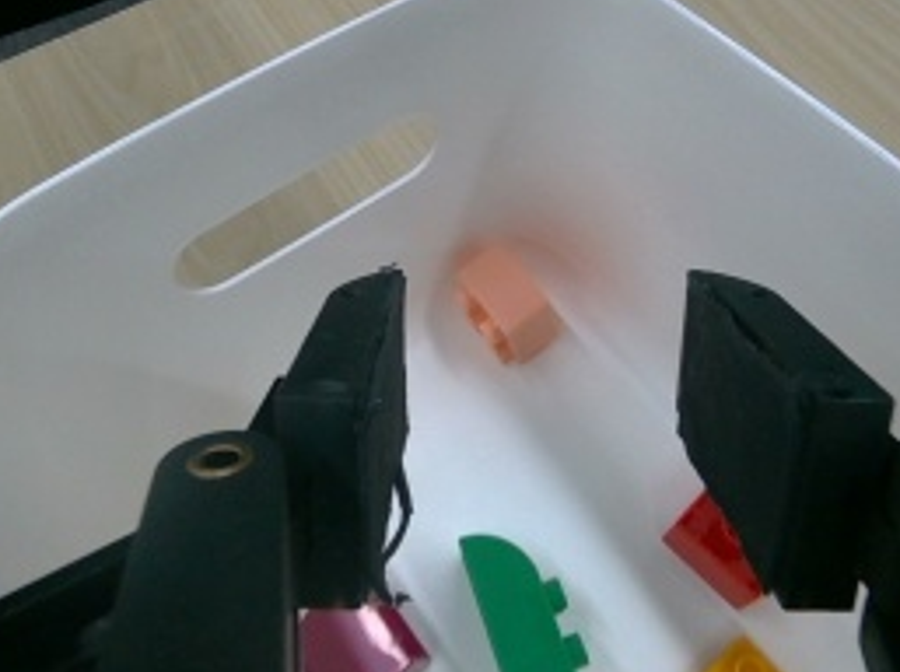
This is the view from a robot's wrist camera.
(1) Suppose the red brick near <709, 540> is moved to where the peach brick near <513, 299> now sits. Which way does it go in the image, left or right?
Solution: left
(2) With image x growing to the right, if the target is the magenta brick near <355, 649> and the gripper is at the peach brick near <513, 299>, is the error (target x minus gripper x) negative or positive?
Solution: negative
(3) If a flashlight at the magenta brick near <355, 649> were aimed straight at the green brick near <520, 600>, which way across the photo would its beam point, left or right?
Solution: right
(4) If a banner gradually covered the image from the bottom up, which of the green brick near <520, 600> or the peach brick near <513, 299> would be hidden first?
Solution: the green brick
(5) After a 180-degree roll of the camera about its lens axis, is the green brick near <520, 600> pictured to the right or left of the red brick near <709, 540>?
Solution: right
